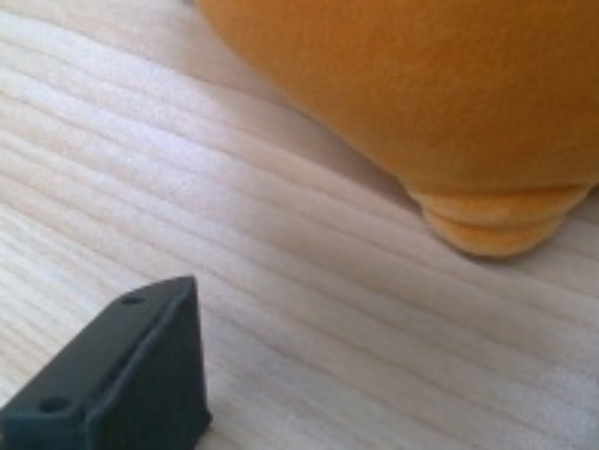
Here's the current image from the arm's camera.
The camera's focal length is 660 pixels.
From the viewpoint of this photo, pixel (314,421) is 11 centimetres away.
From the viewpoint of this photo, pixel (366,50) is 8 centimetres away.
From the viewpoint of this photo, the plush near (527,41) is 7 centimetres away.
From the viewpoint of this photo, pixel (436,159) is 10 centimetres away.
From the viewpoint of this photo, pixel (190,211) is 13 centimetres away.
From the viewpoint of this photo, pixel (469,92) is 8 centimetres away.
